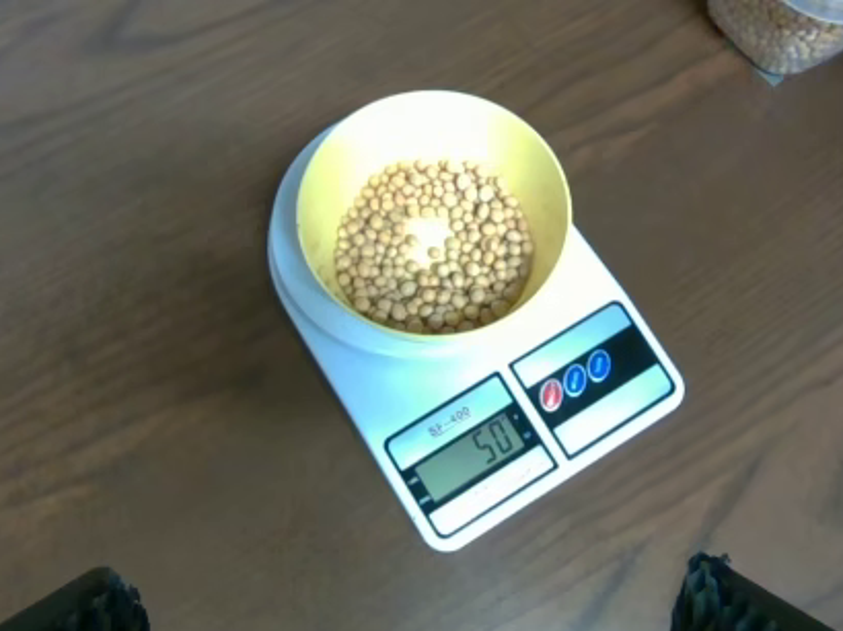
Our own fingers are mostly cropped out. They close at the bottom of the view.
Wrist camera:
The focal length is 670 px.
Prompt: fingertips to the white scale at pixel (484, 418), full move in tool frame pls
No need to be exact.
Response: 4 centimeters right, 9 centimeters down, 21 centimeters forward

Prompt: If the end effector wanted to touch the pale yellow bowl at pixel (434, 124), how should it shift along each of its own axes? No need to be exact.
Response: 1 centimeter right, 4 centimeters up, 26 centimeters forward

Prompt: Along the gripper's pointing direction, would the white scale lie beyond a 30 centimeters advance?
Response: no

